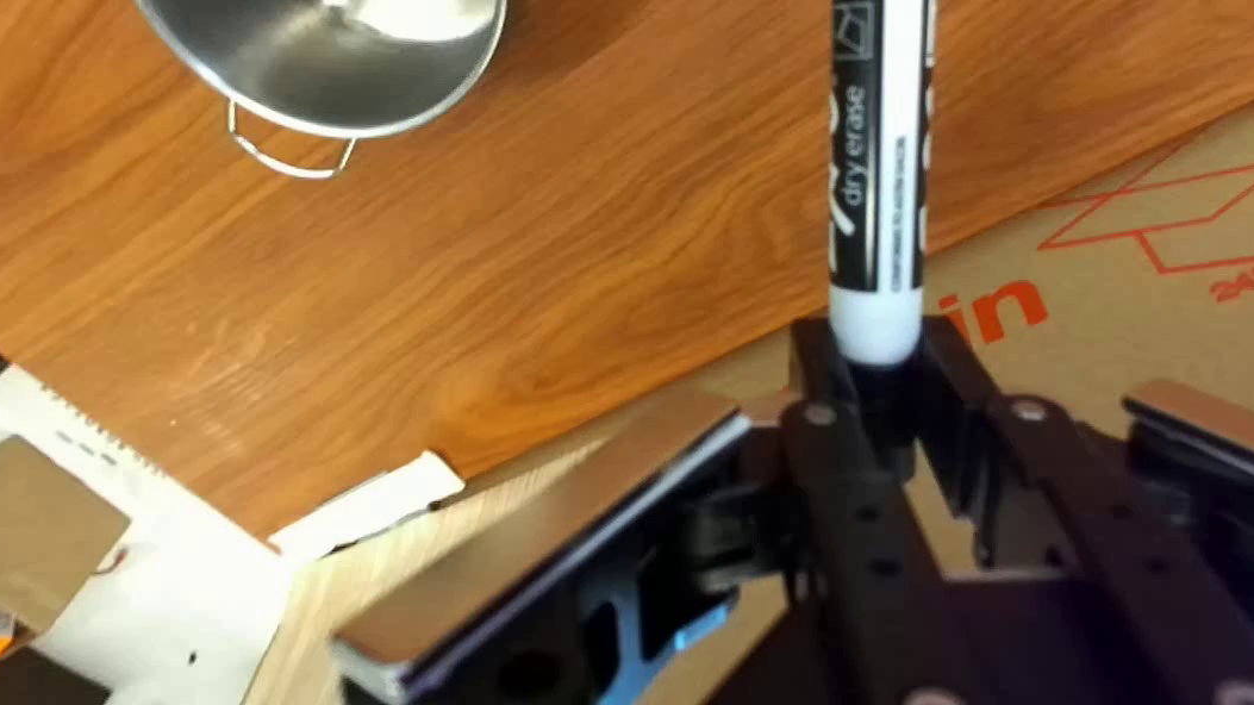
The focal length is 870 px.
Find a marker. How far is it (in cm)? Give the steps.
Position in the image: (872, 54)
Edge pixels: (830, 106), (931, 107)
Apparent span = √((931 - 830)² + (107 - 106)²) = 101 px
Real span ≈ 1.7 cm
Depth = focal length · real span / apparent span = 870 · 1.7 / 101 = 14.6 cm
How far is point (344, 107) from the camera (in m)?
0.237
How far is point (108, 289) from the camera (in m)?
0.349
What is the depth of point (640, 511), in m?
0.104
